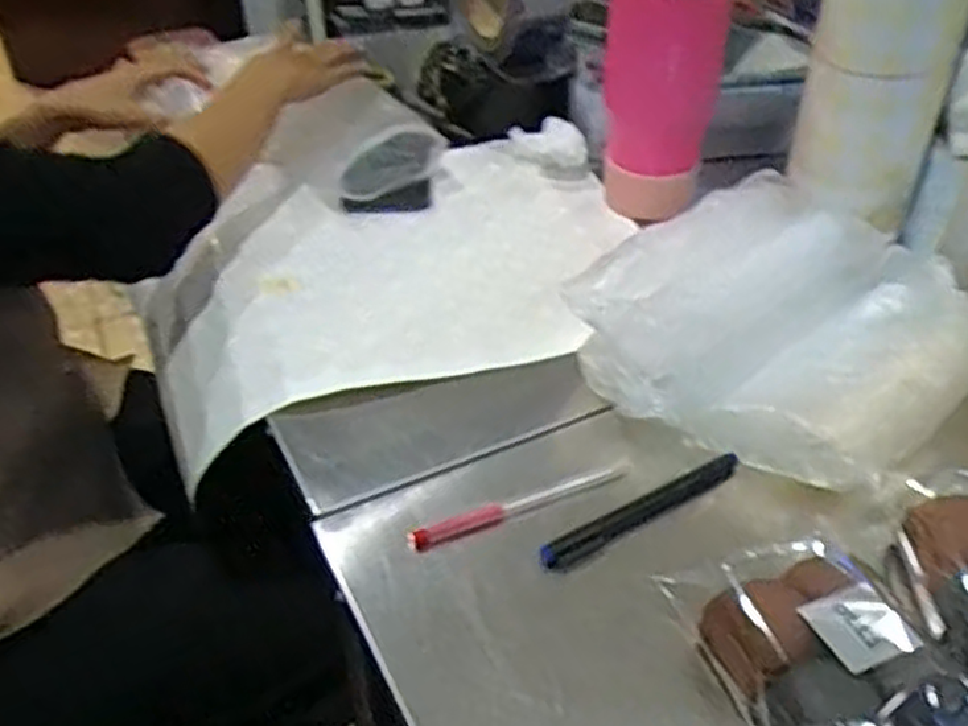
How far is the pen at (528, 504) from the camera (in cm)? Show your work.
Edges: (408, 545), (627, 467)
True span across the line of sight ≈ 13.5 cm
Apparent span = √((627 - 408)² + (545 - 467)²) = 232 px
Focal length ≈ 930 px
Depth = focal length × true span / apparent span = 930 × 13.5 / 232 = 54.1 cm
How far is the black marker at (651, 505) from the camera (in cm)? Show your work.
Edges: (541, 564), (738, 460)
True span across the line of sight ≈ 13.0 cm
Apparent span = √((738 - 541)² + (564 - 460)²) = 223 px
Depth = focal length × true span / apparent span = 930 × 13.0 / 223 = 54.2 cm
